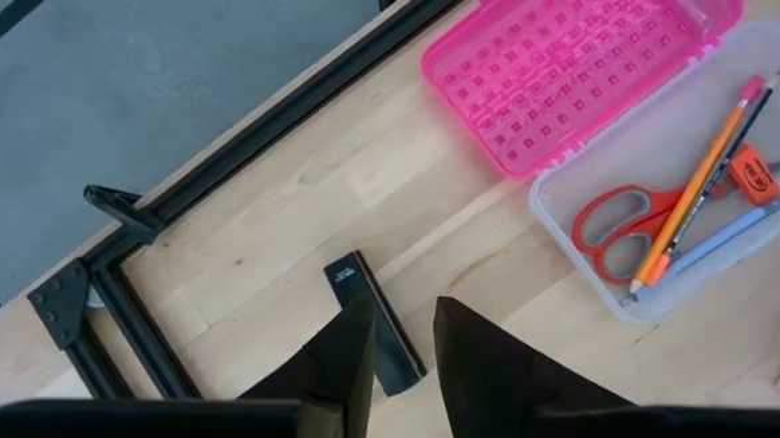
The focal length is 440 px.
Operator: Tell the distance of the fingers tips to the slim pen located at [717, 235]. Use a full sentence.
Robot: Right now, the slim pen located at [717, 235] is 36.3 centimetres from the gripper tips.
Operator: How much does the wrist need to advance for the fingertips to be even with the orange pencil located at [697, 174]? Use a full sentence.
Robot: Projected onto the approach axis, the distance from the fingertips to the orange pencil located at [697, 174] comes to 24.6 centimetres.
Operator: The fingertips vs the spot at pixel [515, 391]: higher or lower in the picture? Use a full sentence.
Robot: The fingertips are higher in the picture.
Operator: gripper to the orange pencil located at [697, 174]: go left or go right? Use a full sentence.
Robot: To grasp the orange pencil located at [697, 174], the jaws have to slide right.
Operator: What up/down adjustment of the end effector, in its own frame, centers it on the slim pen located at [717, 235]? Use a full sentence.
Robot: The up/down offset of the slim pen located at [717, 235] from the tool axis, in the tool frame, is 5.5 centimetres down.
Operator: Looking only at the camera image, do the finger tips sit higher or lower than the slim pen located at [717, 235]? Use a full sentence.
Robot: In the camera image, the finger tips appear lower than the slim pen located at [717, 235].
